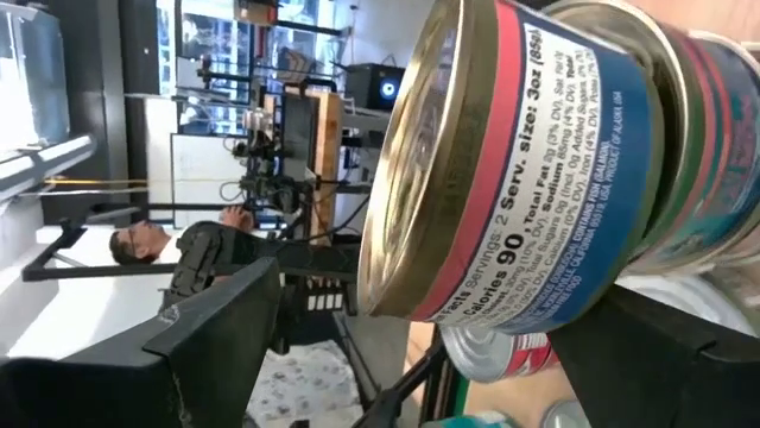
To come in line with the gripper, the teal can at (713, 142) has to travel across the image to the left.
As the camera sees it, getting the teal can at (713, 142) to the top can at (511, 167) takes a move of 0.056 metres left, 0.009 metres down and 0.024 metres back.
